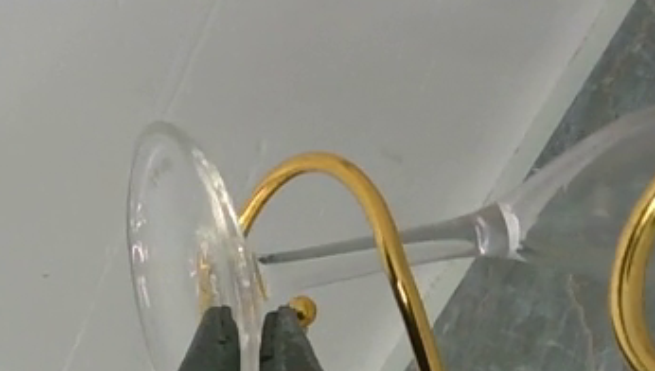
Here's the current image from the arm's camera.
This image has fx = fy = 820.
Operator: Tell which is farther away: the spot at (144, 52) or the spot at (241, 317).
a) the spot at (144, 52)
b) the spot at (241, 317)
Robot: a)
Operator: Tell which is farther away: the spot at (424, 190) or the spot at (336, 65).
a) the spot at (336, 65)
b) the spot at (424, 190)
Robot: b)
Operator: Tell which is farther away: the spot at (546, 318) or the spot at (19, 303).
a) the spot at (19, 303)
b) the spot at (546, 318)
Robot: b)
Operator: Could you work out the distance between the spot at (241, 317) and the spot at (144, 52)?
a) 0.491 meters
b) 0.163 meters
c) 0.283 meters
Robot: c)
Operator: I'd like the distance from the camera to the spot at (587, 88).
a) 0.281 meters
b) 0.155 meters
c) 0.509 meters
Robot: c)
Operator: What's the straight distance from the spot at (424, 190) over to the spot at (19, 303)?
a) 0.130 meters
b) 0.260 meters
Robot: b)
